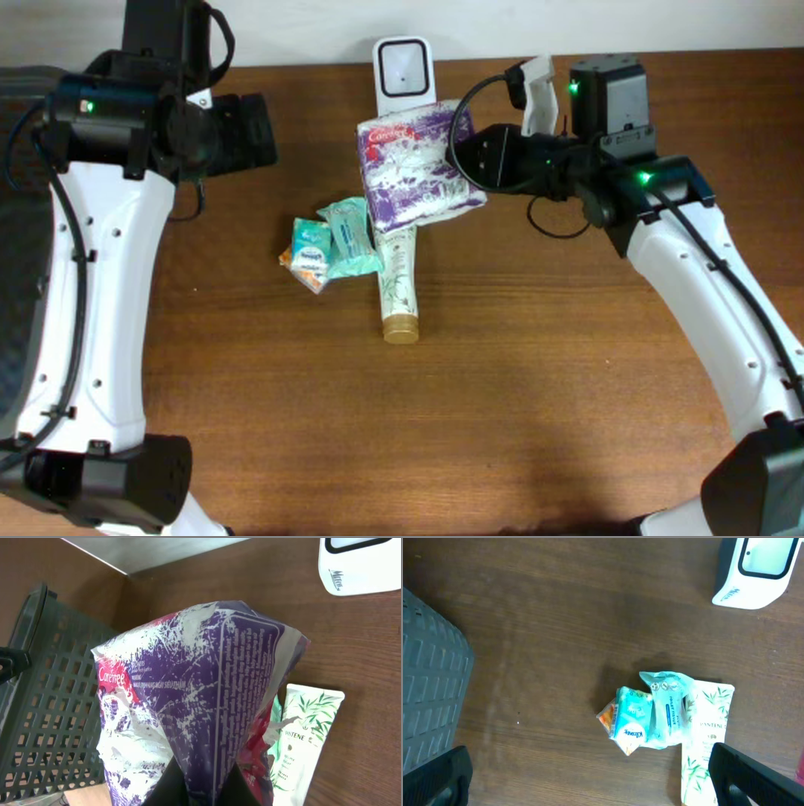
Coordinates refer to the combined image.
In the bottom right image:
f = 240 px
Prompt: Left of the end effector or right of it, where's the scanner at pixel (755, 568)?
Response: Right

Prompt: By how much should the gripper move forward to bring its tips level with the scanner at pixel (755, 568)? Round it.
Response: ~30 centimetres

